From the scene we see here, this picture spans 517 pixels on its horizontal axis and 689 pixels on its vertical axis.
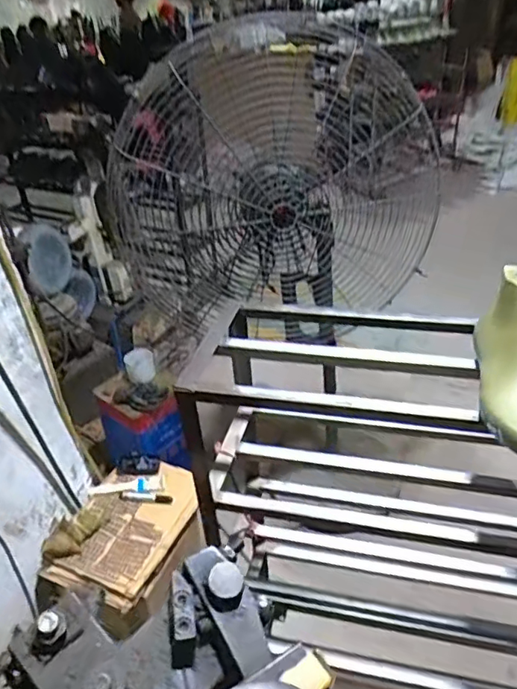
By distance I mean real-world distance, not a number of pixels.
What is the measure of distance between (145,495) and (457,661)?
0.848 m

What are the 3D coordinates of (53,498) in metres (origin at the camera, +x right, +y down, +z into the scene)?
(-0.464, 0.349, 1.202)

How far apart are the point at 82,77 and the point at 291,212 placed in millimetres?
1709

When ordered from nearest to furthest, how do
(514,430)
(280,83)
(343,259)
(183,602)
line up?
(183,602) < (514,430) < (280,83) < (343,259)

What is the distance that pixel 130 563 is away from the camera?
3.822ft

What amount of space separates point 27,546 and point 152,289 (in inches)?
63.59

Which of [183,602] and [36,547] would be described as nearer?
[183,602]

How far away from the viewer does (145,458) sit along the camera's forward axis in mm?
1393

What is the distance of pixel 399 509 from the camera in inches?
39.66

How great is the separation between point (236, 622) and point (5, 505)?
86.0 cm

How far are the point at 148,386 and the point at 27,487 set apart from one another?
620 mm

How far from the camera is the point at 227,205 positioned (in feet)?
4.052

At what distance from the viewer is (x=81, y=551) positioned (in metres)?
1.192

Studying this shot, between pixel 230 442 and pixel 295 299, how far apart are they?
59.3 centimetres

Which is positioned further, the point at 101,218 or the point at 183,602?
the point at 101,218

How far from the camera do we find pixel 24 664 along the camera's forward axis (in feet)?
1.335

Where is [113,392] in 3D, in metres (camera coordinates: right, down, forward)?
(-0.459, 0.153, 1.678)

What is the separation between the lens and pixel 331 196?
4.082ft

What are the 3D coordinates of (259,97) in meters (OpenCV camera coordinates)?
(0.002, -0.516, 1.108)

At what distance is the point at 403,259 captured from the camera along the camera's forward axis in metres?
1.433

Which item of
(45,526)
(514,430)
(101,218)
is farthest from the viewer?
(101,218)

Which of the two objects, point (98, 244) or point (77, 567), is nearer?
point (77, 567)

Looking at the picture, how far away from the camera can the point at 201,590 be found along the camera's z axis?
1.342ft
